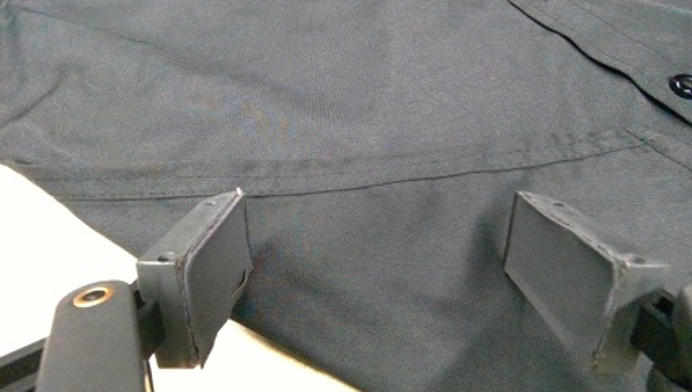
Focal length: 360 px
[request] What's the range from the camera to the point at column 527, row 56? No need to be exact. Write numbers in words.
[reply] Six inches.
[request] Which object has the greater depth, the point at column 87, row 185 or the point at column 377, row 51?
[reply] The point at column 377, row 51.
[request] The point at column 170, row 67 is how far from the camera? No need to be exact. Write numbers in words.
[reply] Six inches.
[request] Please tell me the depth of the point at column 170, row 123 as seen from the camera. No need to be exact. Write numbers in words.
[reply] Six inches.
